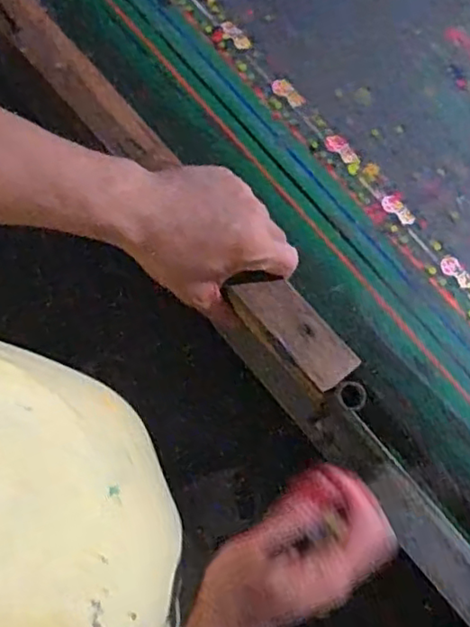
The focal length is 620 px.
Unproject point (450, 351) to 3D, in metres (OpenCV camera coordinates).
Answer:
(0.187, 0.033, 0.539)

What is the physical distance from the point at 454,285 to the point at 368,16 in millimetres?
269

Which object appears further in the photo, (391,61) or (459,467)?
(391,61)

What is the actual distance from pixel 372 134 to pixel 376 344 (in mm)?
192

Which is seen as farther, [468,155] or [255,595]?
[468,155]

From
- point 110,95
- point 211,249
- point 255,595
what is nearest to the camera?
point 255,595

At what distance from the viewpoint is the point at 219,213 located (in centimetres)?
45.3

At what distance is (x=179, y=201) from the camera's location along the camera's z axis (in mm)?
455

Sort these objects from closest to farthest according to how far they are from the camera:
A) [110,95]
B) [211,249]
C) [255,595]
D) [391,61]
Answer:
[255,595] → [211,249] → [110,95] → [391,61]

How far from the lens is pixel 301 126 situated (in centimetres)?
57.2

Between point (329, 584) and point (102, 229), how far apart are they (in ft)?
0.936

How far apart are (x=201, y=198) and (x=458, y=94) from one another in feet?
0.951

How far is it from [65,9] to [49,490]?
0.479 meters

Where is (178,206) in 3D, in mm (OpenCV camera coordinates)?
(-41, -77, 451)

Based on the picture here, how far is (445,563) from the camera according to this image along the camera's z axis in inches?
20.45

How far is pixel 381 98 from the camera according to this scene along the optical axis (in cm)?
57.3

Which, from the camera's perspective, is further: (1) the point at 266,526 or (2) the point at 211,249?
(2) the point at 211,249

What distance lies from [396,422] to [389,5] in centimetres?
39.1

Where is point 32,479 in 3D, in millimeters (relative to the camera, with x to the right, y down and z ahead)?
(-104, 85, 319)

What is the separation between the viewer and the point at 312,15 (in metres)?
0.594

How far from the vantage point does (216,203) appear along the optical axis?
46.0 cm

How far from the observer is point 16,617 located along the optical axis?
28.2 centimetres

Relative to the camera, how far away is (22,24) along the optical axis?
0.537 metres
